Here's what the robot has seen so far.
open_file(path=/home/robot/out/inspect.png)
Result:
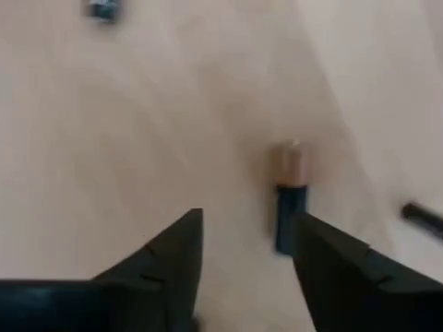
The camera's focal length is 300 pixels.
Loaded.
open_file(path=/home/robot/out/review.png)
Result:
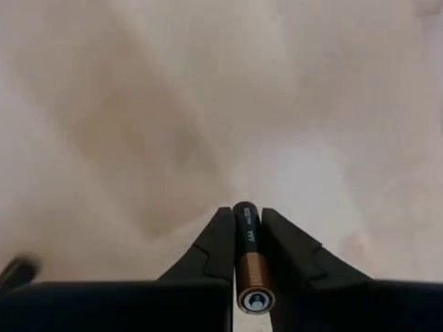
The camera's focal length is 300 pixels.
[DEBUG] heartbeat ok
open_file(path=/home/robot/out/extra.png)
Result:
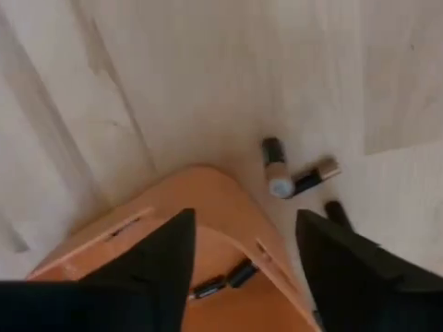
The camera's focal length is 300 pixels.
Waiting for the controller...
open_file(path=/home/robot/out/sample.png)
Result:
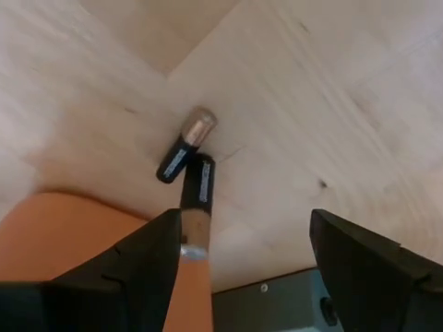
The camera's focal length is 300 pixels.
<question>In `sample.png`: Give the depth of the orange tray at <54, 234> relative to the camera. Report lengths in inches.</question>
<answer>5.8 inches</answer>
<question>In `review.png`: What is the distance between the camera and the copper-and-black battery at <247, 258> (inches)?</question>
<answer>3.3 inches</answer>
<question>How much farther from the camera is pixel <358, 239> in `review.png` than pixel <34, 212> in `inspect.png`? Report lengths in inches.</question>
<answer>0.9 inches</answer>
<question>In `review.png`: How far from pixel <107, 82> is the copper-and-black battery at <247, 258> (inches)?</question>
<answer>3.0 inches</answer>
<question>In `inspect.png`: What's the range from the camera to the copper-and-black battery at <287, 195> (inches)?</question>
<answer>4.9 inches</answer>
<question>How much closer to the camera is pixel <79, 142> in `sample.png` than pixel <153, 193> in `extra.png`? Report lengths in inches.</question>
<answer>2.3 inches</answer>
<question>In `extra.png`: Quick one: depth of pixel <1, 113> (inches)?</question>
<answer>7.1 inches</answer>
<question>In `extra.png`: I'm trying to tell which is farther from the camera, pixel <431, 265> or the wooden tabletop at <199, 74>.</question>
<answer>pixel <431, 265></answer>
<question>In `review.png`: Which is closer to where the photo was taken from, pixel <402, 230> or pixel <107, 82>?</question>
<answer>pixel <107, 82></answer>
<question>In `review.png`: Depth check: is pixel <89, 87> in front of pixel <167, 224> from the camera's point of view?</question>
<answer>yes</answer>
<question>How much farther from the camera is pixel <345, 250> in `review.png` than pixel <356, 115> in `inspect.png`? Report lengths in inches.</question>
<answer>1.0 inches</answer>
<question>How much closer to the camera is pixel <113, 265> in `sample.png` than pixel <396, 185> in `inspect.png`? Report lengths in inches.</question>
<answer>2.6 inches</answer>
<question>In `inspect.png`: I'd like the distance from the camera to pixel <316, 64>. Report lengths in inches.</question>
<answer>4.6 inches</answer>
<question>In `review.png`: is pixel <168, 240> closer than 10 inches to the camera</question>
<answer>yes</answer>
